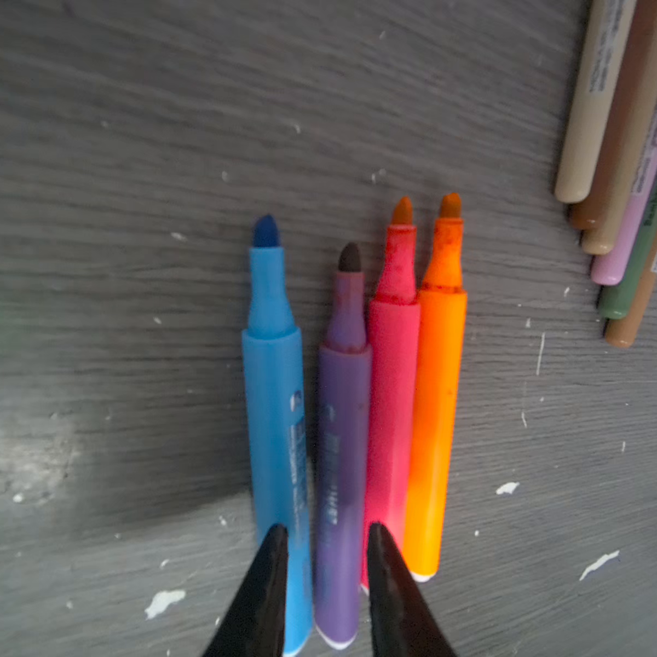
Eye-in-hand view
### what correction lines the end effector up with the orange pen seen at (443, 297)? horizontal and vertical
right by 28 millimeters, then up by 51 millimeters

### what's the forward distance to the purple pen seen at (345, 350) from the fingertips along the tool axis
20 millimeters

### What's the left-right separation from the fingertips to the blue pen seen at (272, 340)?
left by 15 millimeters

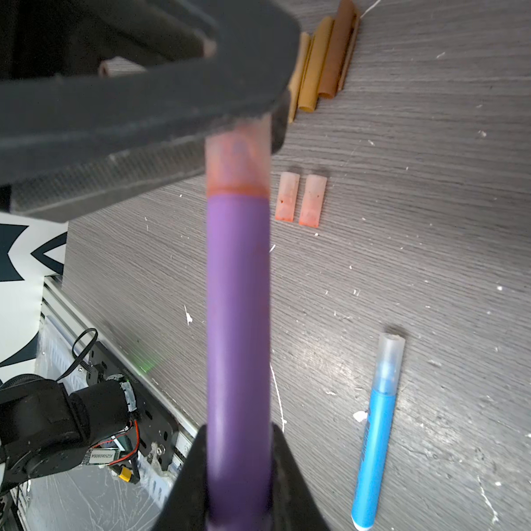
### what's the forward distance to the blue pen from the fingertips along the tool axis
94 millimeters

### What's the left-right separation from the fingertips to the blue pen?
right by 96 millimeters

